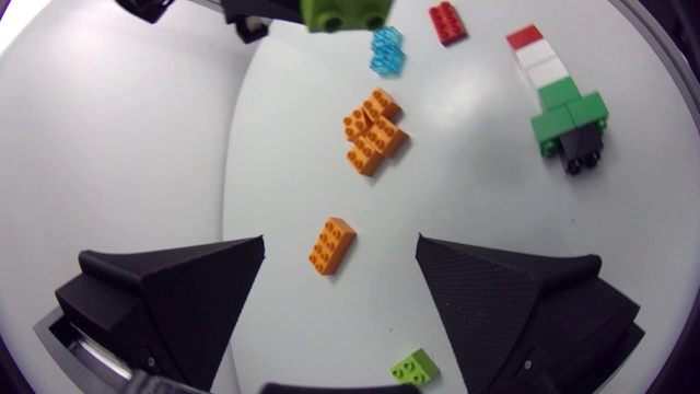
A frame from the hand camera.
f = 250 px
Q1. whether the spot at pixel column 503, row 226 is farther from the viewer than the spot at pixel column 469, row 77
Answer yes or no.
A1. No

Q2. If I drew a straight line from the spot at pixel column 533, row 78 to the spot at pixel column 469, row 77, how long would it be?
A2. 7.9 cm

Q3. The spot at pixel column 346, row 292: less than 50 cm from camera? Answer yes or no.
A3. Yes

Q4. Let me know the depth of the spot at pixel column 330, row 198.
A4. 31.5 cm

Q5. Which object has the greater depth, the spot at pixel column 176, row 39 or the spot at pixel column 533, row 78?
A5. The spot at pixel column 176, row 39

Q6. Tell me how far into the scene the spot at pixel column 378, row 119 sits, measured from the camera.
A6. 25.0 cm

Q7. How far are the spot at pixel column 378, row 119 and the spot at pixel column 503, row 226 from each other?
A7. 15.9 cm

